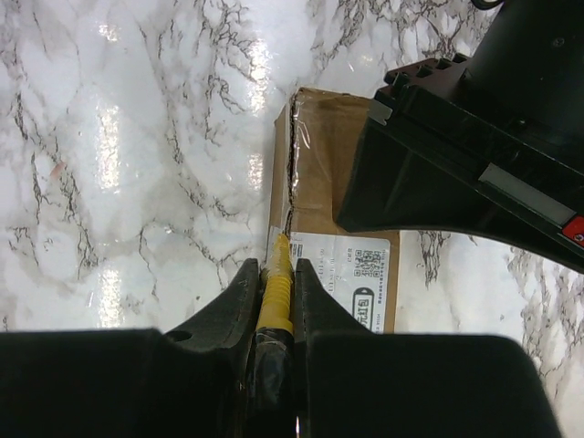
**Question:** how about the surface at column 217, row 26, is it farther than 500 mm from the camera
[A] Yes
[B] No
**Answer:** [B]

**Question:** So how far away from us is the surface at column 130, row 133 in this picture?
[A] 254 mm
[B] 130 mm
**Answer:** [A]

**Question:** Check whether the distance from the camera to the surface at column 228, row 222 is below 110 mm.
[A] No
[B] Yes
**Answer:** [A]

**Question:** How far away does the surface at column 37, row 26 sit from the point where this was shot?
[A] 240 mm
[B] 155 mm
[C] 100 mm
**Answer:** [A]

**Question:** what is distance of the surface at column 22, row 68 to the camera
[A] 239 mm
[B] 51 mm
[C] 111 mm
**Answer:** [A]

